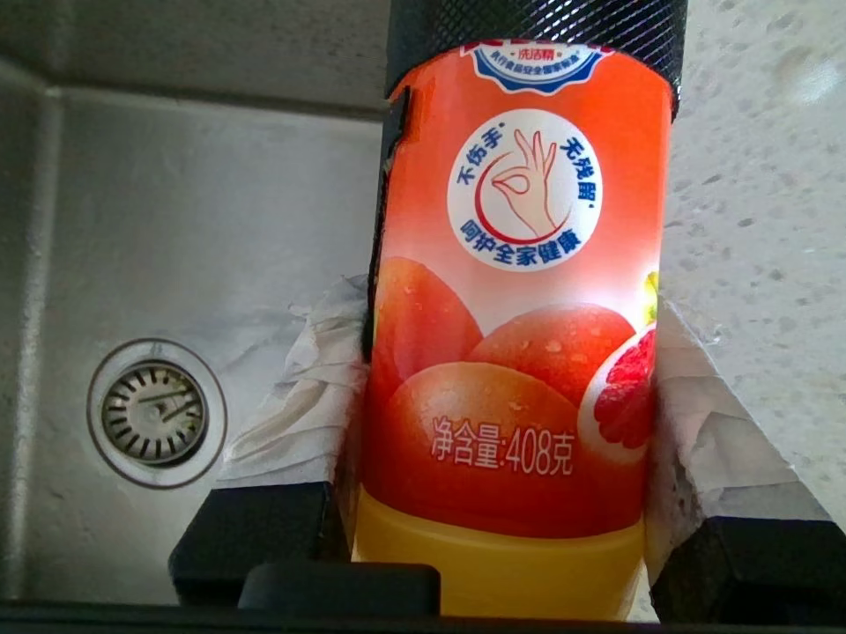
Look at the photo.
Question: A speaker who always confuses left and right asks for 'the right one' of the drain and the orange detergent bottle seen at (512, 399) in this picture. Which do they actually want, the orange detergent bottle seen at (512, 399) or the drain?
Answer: The drain

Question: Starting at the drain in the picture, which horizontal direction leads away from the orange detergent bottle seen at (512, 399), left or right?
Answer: Left

